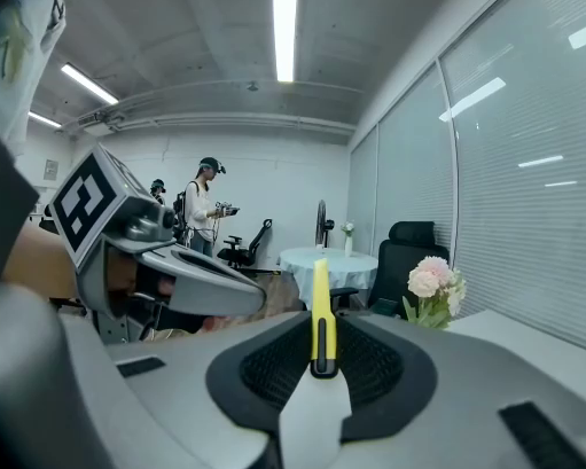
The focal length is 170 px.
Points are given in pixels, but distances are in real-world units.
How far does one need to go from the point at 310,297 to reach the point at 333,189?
7.645 ft

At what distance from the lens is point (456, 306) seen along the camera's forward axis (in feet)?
0.68

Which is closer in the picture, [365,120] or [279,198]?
[365,120]

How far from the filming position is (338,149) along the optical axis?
3066mm

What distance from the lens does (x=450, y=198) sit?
0.77 m

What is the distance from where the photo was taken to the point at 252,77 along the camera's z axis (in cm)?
254.9

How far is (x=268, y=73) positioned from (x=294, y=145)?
1430 mm

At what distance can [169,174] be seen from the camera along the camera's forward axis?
3362 millimetres

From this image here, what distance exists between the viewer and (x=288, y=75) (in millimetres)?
1697

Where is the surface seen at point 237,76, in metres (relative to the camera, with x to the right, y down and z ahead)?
(-1.162, -2.942, 2.533)

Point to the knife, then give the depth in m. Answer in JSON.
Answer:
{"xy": [320, 319], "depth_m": 0.112}

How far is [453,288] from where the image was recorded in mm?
203

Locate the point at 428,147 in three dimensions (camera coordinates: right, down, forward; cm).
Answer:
(97.2, -64.0, 93.6)

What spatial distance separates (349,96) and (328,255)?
109.57 inches

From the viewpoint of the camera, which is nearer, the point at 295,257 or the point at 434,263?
the point at 434,263

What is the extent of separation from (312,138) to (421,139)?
8.158 feet

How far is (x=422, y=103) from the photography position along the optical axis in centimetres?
92.0

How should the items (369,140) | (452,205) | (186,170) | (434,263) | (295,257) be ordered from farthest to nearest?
1. (186,170)
2. (369,140)
3. (295,257)
4. (452,205)
5. (434,263)
